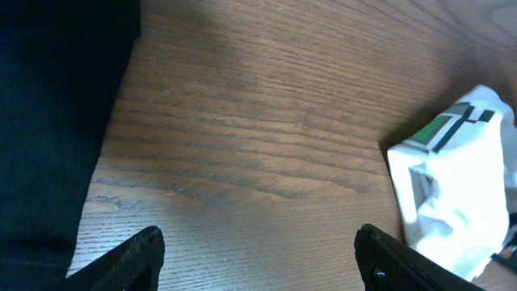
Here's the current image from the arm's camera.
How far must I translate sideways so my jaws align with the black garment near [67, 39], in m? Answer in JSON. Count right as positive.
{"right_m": -0.123}
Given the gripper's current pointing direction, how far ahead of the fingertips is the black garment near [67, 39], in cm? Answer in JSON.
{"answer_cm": 10.9}
